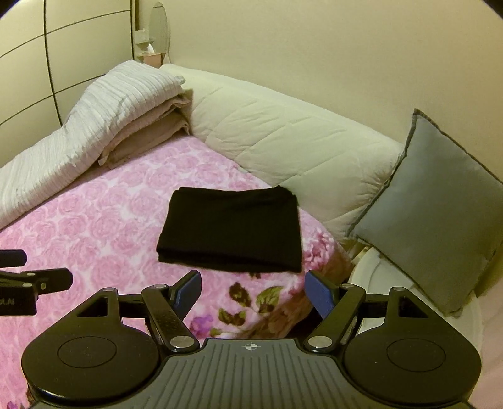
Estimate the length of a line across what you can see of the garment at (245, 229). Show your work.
Physical size ≈ 37.3 cm
Endpoints: (162, 229), (300, 229)
Apparent size = 300 - 162 = 138 px
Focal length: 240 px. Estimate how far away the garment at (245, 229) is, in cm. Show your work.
Depth = focal length · physical size / apparent size = 240 · 37.3 / 138 = 64.9 cm
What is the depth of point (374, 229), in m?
0.553
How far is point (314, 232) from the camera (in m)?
0.615
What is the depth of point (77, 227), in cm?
65.1
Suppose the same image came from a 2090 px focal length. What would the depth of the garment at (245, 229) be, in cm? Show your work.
Depth = focal length · physical size / apparent size = 2090 · 37.3 / 138 = 564.9 cm
